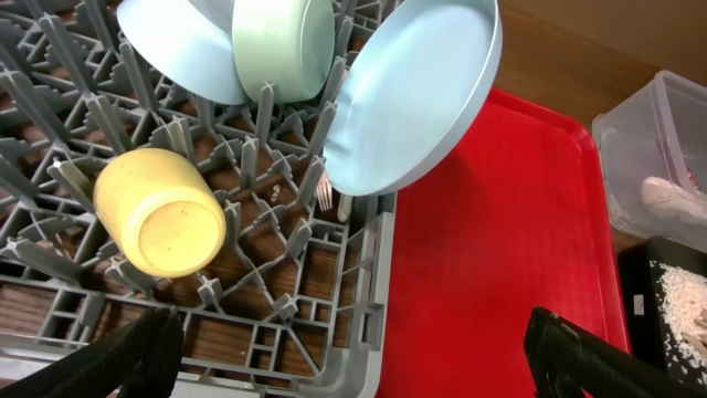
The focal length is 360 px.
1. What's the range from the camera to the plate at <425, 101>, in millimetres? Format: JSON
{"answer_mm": 281}
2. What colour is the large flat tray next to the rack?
Red.
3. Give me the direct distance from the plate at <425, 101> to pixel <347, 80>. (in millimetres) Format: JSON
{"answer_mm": 105}
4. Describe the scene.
A grey dish rack on a wooden surface holds cups, light blue dishes and some cutlery. Beside it is a red tray, with a clear plastic container and a black container of small whitish pieces at the right edge. Dark gripper fingers show at the bottom of the view.
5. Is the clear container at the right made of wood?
No, it looks like plastic.
